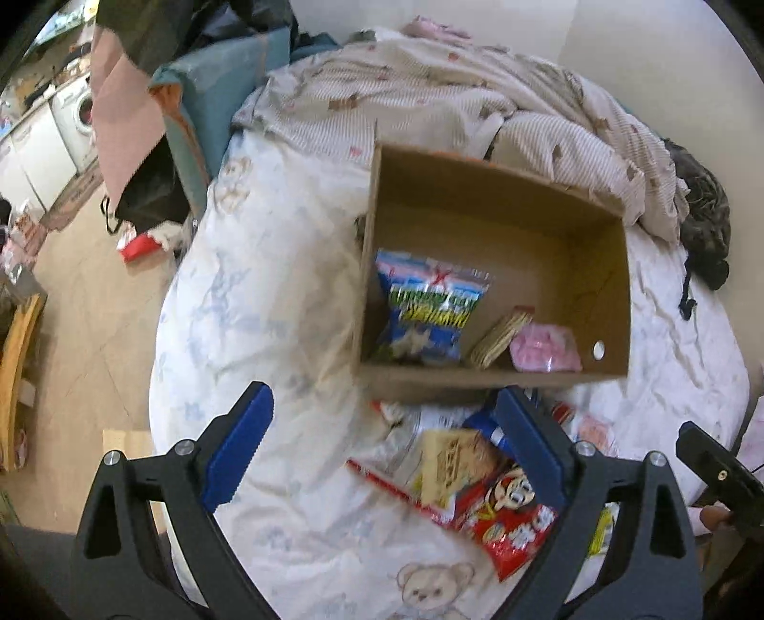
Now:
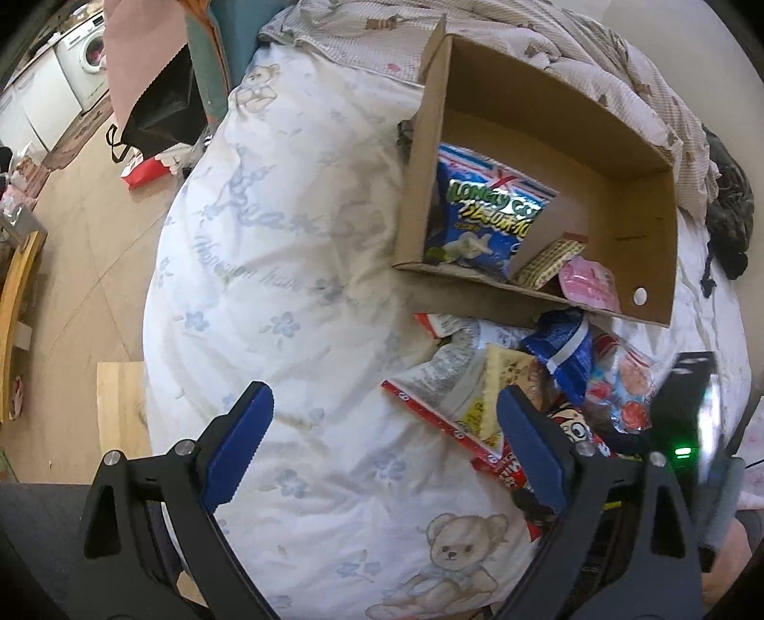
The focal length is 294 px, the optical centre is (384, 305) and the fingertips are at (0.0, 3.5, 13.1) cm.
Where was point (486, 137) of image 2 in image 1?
[433, 226]
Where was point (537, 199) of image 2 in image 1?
[474, 289]
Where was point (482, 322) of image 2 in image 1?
[426, 409]
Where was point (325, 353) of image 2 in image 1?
[299, 438]
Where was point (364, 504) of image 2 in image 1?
[340, 556]
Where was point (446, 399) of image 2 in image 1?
[397, 473]
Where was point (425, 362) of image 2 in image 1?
[380, 443]
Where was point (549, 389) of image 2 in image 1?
[498, 454]
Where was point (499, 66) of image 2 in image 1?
[429, 167]
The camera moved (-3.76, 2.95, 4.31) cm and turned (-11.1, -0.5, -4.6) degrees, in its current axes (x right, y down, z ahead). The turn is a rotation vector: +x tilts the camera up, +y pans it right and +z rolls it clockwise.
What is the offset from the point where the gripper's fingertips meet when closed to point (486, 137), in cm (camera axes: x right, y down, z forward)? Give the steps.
Match in image 1: (433, 226)
Lens distortion: too large to triangulate
Estimated depth ~ 24.9 cm
Right of the camera ~ 10.4 cm
Down from the camera ~ -17.1 cm
Offset = (right, down, depth) - fingertips = (10.4, -17.1, 24.9) - (0.0, 3.5, 13.1) = (10.4, -20.6, 11.8) cm
Would closing now pinch that exact spot? no
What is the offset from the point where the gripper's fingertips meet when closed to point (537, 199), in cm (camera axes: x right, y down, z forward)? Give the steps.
Match in image 1: (474, 289)
Lens distortion: too large to triangulate
Estimated depth ~ 20.5 cm
Right of the camera ~ 12.5 cm
Down from the camera ~ -8.7 cm
Offset = (right, down, depth) - fingertips = (12.5, -8.7, 20.5) - (0.0, 3.5, 13.1) = (12.5, -12.2, 7.4) cm
Would closing now pinch that exact spot? no
